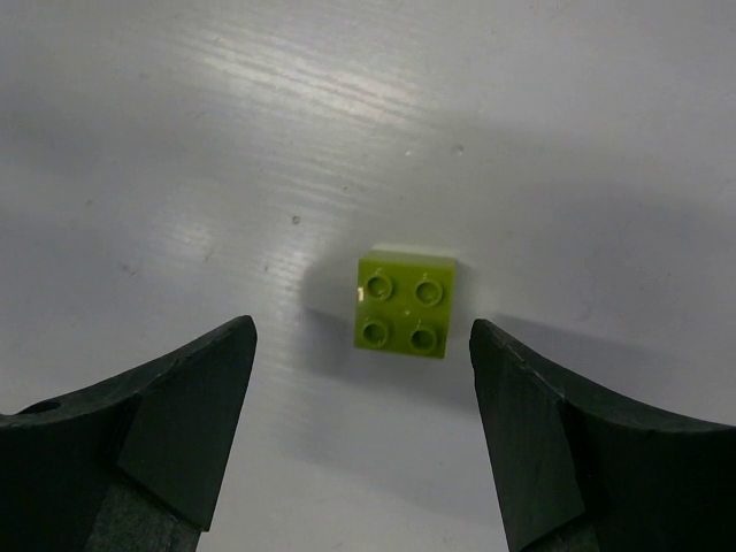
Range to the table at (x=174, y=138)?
0.166 metres
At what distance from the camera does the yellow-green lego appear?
0.150 metres
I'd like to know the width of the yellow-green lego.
0.031 metres
